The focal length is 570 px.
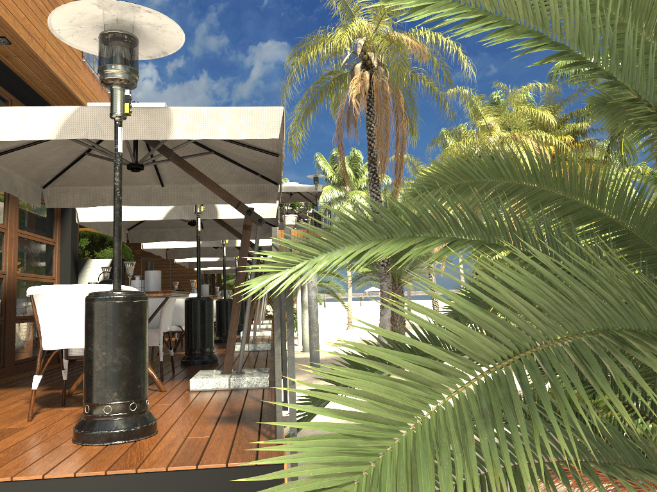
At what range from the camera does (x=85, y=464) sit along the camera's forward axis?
7.74ft

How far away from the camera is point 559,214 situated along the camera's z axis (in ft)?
10.3

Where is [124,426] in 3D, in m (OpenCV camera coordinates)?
(-0.97, 0.92, 2.71)

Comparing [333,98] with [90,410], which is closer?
[90,410]

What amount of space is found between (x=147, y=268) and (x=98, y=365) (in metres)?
1.86

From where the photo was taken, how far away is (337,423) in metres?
1.05

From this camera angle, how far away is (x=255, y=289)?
101 inches

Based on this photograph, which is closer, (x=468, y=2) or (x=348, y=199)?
(x=468, y=2)

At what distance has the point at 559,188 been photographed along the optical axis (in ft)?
10.6

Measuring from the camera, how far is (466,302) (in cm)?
130

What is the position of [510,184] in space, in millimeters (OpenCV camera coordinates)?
(1095, -303, 3423)

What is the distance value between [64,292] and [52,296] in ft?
0.28

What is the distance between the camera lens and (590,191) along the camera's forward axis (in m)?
3.10

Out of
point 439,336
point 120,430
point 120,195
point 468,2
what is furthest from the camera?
point 120,195

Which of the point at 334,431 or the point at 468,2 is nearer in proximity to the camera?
the point at 334,431

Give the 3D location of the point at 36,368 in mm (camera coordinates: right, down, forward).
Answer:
(-1743, 795, 3399)

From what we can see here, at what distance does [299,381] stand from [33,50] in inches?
207

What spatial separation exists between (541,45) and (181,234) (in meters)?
7.77

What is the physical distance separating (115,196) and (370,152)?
15624mm

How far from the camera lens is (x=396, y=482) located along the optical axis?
3.30ft

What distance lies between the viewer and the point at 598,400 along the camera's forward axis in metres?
6.99

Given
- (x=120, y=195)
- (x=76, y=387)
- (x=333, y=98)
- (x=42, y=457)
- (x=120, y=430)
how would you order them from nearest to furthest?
(x=42, y=457) < (x=120, y=430) < (x=120, y=195) < (x=76, y=387) < (x=333, y=98)

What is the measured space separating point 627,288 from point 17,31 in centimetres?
510
